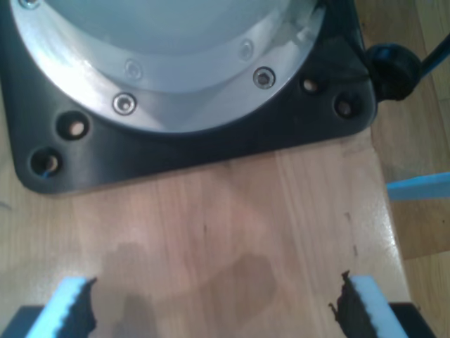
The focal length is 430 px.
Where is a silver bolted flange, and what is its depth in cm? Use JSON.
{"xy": [175, 63], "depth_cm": 10.5}
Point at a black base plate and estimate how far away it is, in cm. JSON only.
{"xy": [183, 151], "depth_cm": 15.9}
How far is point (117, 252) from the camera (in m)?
0.17
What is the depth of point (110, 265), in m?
0.17
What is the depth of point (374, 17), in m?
1.00
